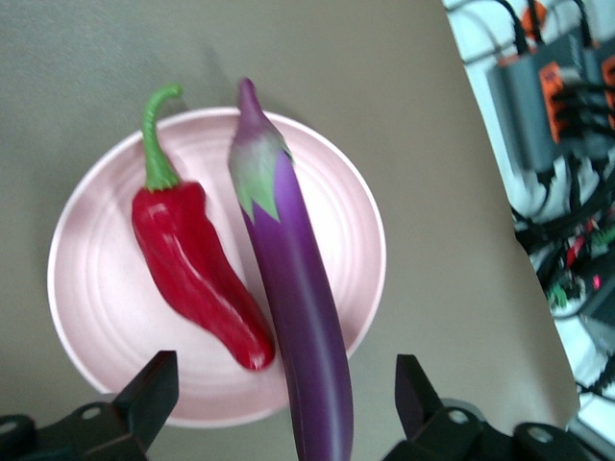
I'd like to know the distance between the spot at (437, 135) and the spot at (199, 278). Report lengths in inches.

I get 7.9 inches.

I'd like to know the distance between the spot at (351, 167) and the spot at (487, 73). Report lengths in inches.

I get 6.2 inches.

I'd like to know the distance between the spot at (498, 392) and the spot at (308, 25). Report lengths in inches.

I get 15.1 inches.

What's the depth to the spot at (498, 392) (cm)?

Its depth is about 38.1 centimeters.

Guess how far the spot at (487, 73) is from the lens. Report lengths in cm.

That's 29.4 centimeters.

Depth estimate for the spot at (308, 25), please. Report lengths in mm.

Depth: 230 millimeters.

